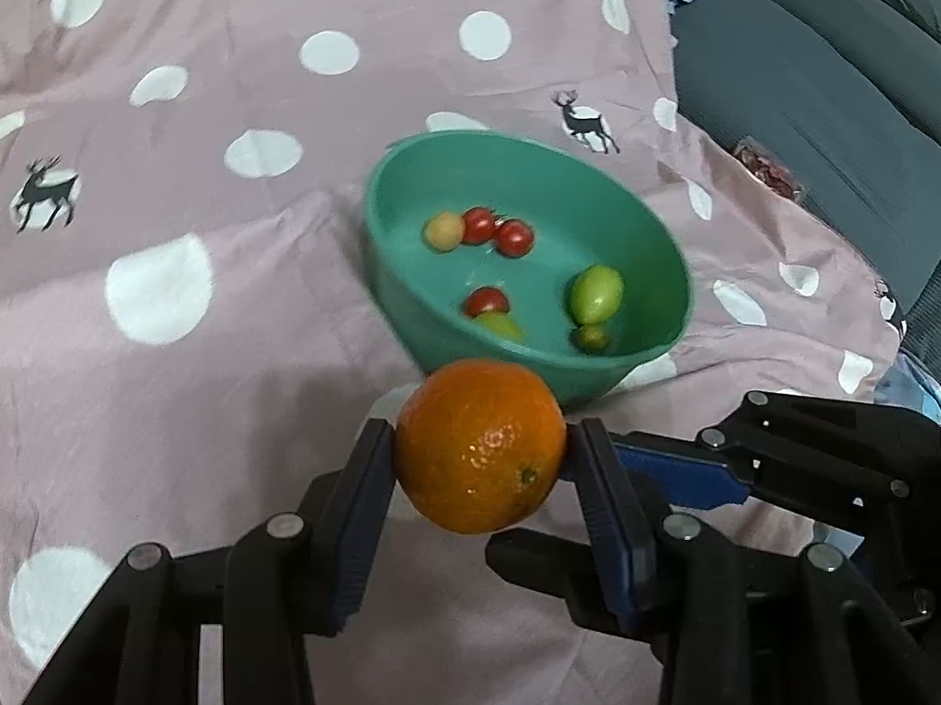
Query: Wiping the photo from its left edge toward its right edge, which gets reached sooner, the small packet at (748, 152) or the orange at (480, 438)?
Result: The orange
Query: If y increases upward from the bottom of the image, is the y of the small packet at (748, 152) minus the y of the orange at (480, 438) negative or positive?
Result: Positive
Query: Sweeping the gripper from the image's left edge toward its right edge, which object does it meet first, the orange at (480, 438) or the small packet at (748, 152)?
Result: The orange
